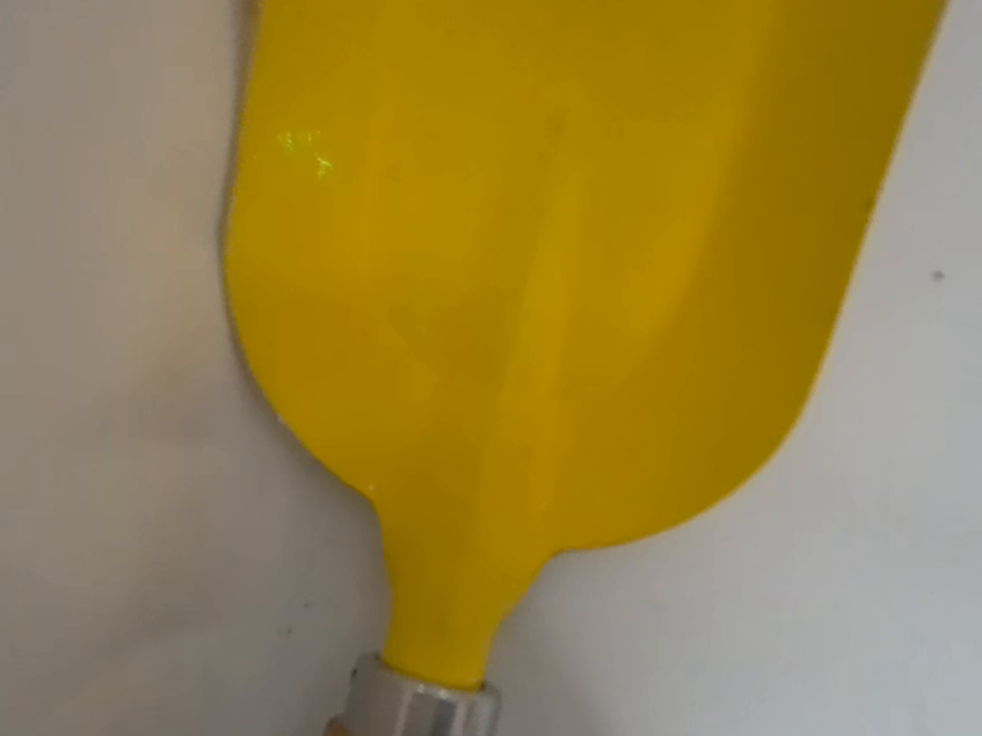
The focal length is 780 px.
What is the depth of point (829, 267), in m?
0.09
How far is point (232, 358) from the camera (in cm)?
9.5
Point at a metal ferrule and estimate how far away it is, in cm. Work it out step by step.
Pixel: (412, 720)
Endpoints: (348, 697), (493, 734)
Span in the image = sqrt((493 - 348)^2 + (734 - 697)^2) = 150 px
Physical span: about 1.6 cm
Distance from the camera = focal length * physical span / span in the image = 780 * 1.6 / 150 = 8.3 cm
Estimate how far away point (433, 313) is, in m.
0.09
